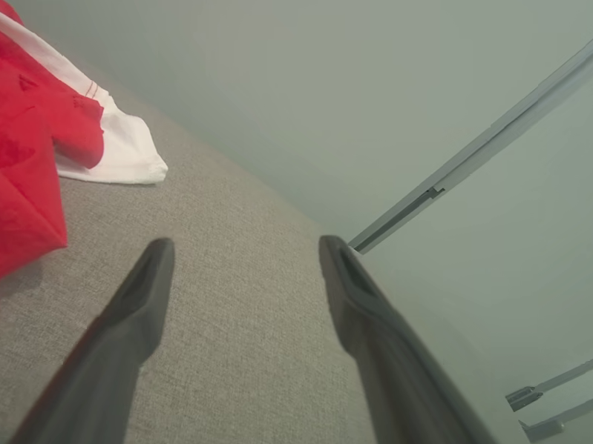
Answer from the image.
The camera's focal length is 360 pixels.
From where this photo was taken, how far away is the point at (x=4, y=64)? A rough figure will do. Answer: 9 inches
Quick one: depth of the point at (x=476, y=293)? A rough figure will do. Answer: 43 inches
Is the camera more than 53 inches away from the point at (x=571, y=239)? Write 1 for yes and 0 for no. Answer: 0
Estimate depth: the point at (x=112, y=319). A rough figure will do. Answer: 3 inches
